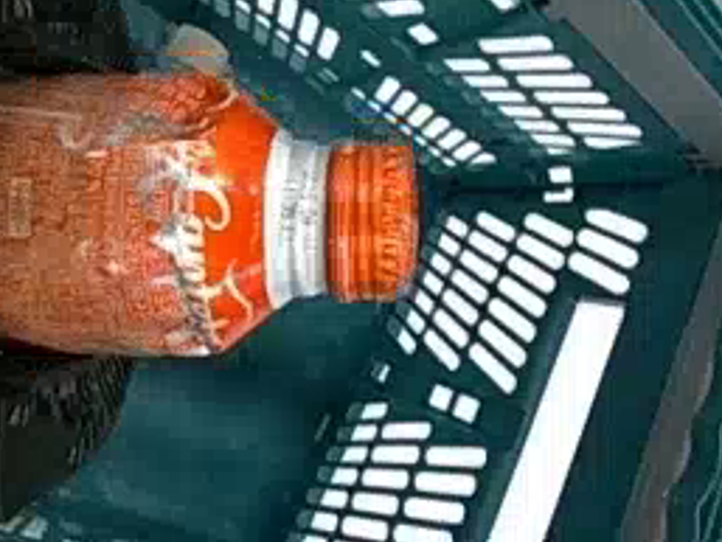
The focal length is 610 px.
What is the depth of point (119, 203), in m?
0.131
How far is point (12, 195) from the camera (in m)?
0.136
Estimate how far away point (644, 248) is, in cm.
27.7
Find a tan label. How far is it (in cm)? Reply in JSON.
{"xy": [21, 183], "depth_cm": 13.6}
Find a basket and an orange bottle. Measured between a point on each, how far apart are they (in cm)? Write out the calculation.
Basket: pixel (476, 15), depth: about 25.2 cm
Orange bottle: pixel (99, 214), depth: about 13.2 cm
Offset in the image plane: about 13.3 cm
Depth offset = 25.2 - 13.2 = 12.0 cm
Straight-line distance = sqrt(offset in the image plane^2 + depth offset^2) = sqrt(13.3^2 + 12.0^2) = 17.9 cm
